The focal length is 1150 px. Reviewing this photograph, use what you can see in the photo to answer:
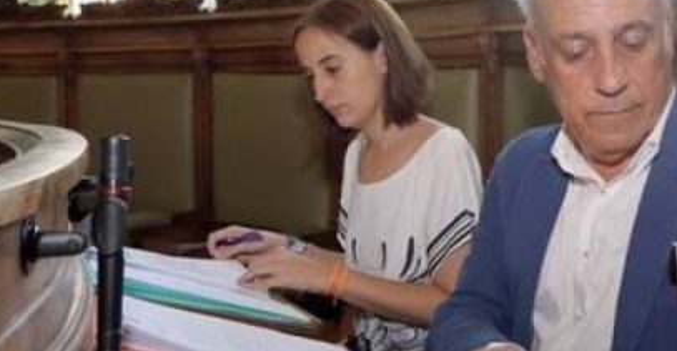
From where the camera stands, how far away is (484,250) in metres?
1.69

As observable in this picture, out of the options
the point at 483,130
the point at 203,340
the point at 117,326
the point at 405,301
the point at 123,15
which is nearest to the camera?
the point at 117,326

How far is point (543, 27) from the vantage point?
1550mm

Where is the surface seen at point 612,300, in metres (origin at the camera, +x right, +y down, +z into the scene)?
(0.36, 0.16, 1.48)

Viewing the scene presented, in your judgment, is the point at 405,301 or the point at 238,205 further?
the point at 238,205

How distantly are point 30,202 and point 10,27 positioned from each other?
481 cm

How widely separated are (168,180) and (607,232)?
11.6 feet

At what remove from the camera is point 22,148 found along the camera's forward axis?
1.61 meters

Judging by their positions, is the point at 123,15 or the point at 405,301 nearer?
the point at 405,301

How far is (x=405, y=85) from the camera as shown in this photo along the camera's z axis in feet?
7.44

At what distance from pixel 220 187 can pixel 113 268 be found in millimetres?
3634

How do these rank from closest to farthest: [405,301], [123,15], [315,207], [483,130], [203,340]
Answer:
[203,340], [405,301], [483,130], [315,207], [123,15]

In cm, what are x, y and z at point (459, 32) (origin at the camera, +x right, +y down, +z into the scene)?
(37, -43, 345)

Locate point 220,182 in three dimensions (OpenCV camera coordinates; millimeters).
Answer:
(-480, 28, 4686)

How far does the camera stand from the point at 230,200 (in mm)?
4635

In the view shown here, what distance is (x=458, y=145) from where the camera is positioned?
85.8 inches

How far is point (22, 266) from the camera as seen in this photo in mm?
982

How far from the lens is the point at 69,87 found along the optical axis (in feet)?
17.5

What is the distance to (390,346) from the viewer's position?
82.6 inches

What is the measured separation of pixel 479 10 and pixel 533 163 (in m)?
1.82

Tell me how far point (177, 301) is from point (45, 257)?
0.60 meters

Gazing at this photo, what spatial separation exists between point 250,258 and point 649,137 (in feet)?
2.60

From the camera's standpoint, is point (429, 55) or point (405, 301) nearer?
point (405, 301)
